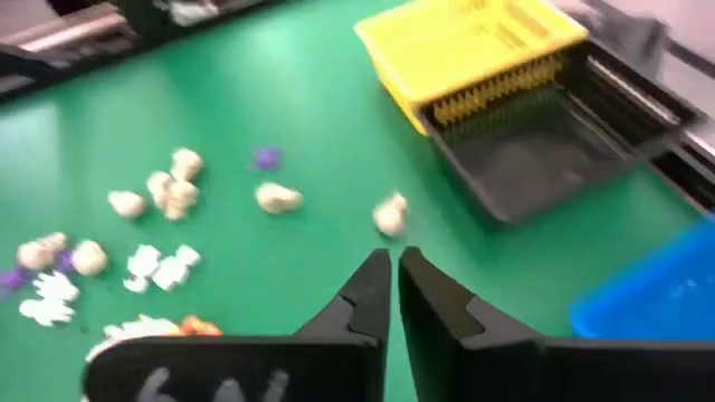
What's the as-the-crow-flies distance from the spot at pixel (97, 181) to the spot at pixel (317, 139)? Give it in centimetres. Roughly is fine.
22 cm

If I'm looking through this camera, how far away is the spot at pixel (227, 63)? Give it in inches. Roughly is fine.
17 in

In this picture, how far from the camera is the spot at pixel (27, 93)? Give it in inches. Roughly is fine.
17 in

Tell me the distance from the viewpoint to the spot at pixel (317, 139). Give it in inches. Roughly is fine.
13 in

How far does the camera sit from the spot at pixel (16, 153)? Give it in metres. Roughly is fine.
0.39 m

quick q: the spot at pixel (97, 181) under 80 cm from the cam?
yep

